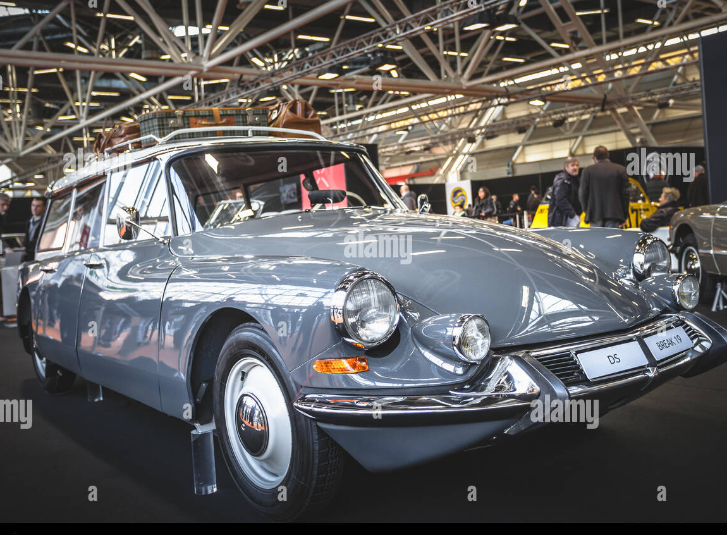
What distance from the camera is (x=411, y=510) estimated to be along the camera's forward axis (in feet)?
8.65

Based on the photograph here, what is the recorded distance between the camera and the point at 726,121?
835 cm

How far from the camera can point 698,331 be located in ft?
9.61

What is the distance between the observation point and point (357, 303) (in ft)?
7.52

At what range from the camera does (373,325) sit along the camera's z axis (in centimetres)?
229

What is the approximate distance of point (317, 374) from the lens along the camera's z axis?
90.6 inches

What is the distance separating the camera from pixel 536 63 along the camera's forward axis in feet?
63.3

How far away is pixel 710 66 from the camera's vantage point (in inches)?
332

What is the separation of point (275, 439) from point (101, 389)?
2.75 m

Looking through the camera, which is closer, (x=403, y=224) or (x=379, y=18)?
(x=403, y=224)

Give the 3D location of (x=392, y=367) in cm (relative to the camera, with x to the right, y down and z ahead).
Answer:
(10, 33, 228)

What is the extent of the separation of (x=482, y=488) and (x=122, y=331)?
6.36 ft

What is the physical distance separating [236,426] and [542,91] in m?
20.8

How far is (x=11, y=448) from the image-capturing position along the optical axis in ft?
12.6

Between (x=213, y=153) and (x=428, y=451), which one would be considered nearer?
(x=428, y=451)

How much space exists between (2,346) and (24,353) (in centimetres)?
73

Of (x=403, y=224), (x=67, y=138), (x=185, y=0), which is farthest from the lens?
(x=67, y=138)

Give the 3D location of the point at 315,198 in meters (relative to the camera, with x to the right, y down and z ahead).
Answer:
(-0.27, -0.39, 3.84)

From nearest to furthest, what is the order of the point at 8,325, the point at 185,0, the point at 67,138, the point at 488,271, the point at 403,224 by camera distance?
the point at 488,271, the point at 403,224, the point at 8,325, the point at 185,0, the point at 67,138

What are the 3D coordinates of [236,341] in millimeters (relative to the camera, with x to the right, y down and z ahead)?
(-494, 289, 2650)

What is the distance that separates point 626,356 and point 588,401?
1.13ft

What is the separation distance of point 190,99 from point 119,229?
2372 centimetres

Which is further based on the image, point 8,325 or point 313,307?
point 8,325
